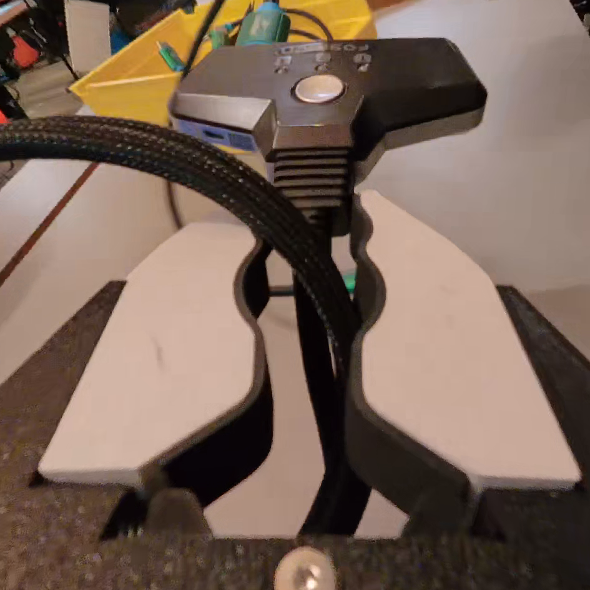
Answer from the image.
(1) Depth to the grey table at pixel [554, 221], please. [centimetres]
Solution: 31.3 centimeters
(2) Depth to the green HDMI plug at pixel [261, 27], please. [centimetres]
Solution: 18.1 centimeters
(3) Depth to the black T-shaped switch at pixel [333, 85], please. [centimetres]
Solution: 14.6 centimeters
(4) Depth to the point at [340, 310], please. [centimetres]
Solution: 10.4 centimeters
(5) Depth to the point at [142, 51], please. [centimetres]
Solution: 63.2 centimeters
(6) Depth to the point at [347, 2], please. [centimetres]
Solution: 54.3 centimeters
